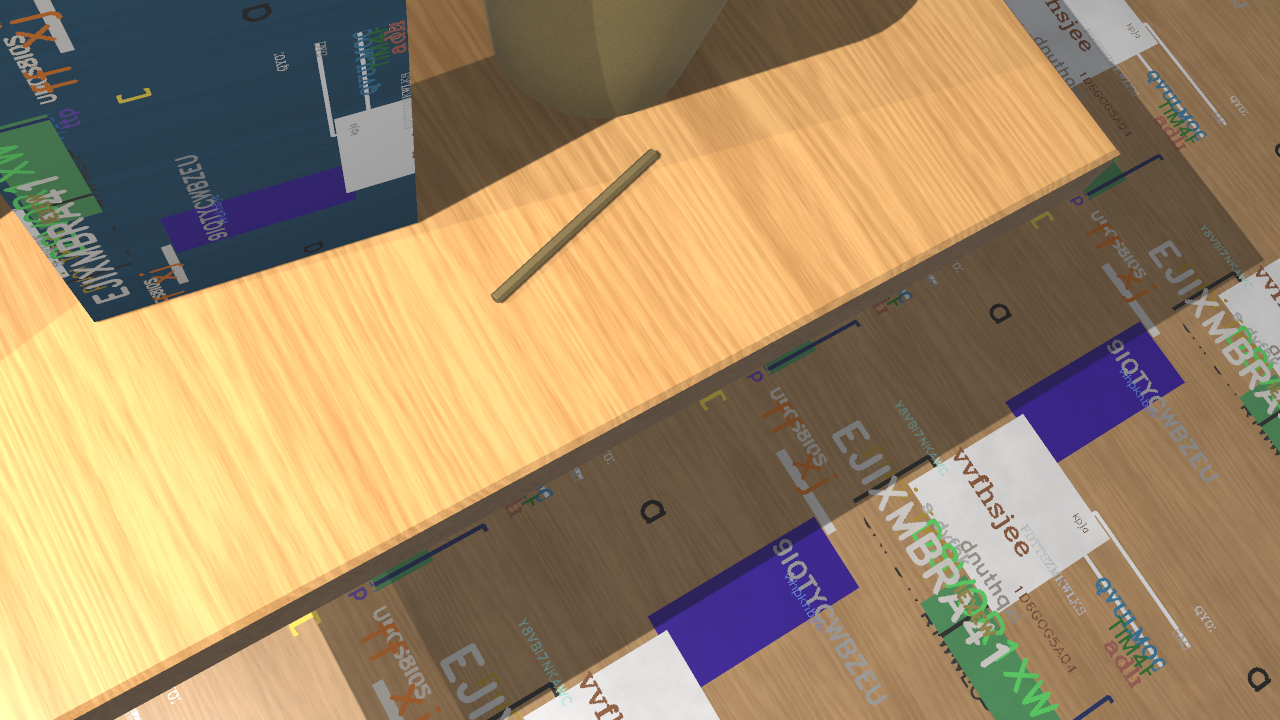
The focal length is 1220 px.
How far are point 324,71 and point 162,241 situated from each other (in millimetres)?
71

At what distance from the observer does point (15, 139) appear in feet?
0.80

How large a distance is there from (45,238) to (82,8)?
0.264 feet

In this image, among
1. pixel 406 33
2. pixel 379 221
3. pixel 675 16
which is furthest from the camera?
pixel 379 221

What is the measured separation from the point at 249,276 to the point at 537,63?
0.10 meters

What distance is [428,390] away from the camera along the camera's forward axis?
0.34m

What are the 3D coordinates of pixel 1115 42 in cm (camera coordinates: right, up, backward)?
(46.8, 31.2, -119.8)

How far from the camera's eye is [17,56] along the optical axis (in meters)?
0.22

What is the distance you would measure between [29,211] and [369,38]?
0.09 meters

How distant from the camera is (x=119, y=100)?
0.25m

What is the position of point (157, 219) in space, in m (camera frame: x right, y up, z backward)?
(-0.116, 0.034, -0.293)

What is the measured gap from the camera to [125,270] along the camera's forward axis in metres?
0.31

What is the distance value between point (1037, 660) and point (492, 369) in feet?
2.50

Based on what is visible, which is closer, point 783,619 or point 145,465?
point 145,465

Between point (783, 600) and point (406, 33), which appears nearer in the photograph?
point (406, 33)

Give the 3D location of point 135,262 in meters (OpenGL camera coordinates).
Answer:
(-0.127, 0.025, -0.308)

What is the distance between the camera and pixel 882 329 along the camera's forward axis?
1052 mm

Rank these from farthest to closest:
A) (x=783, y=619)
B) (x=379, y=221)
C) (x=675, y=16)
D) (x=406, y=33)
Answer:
(x=783, y=619)
(x=379, y=221)
(x=675, y=16)
(x=406, y=33)

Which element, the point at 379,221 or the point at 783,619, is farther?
the point at 783,619

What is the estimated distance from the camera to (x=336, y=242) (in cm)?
34.2

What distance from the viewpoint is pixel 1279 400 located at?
1086 mm

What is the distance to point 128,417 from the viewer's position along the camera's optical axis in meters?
0.32

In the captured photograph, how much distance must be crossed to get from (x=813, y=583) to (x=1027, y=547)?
187mm
